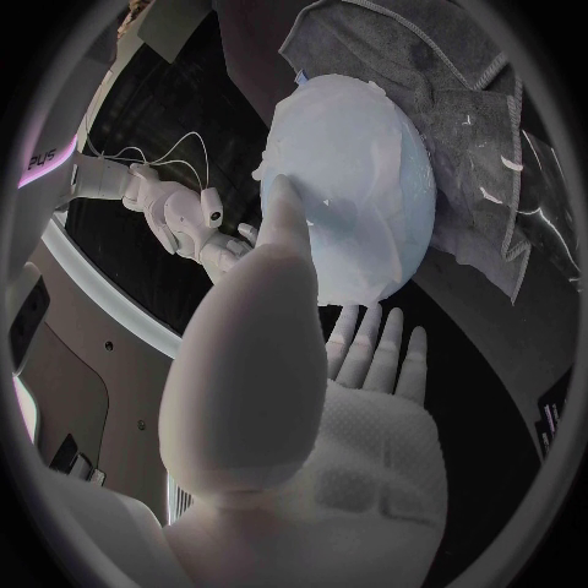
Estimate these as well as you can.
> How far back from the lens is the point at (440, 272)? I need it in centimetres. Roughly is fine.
Depth: 21 cm.
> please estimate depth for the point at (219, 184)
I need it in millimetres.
Looks like 820 mm.
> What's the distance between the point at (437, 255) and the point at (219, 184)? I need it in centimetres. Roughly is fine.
It comes to 101 cm.
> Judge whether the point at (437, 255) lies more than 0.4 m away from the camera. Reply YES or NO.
NO.
